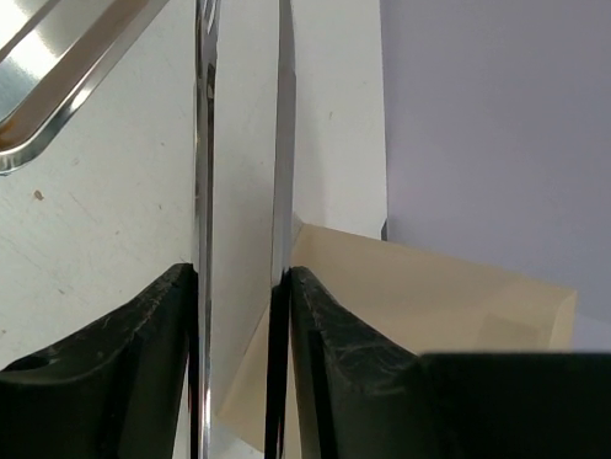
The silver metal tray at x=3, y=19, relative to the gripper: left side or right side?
left

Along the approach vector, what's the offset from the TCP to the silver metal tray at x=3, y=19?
approximately 0.129 m

